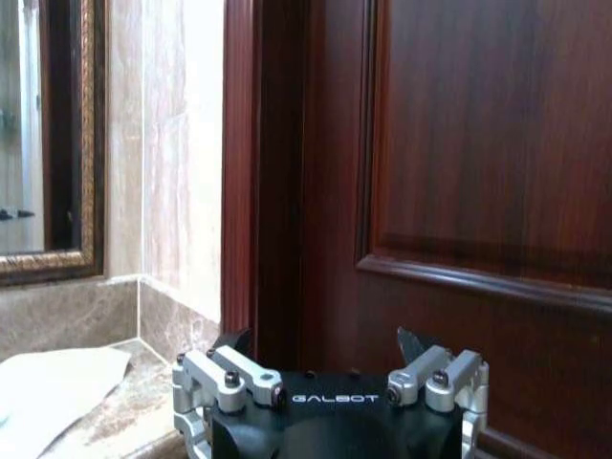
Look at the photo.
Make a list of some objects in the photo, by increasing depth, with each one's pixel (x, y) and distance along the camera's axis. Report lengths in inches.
- brown wooden door: [457, 171]; 15.1 in
- white paper sheet: [42, 395]; 20.1 in

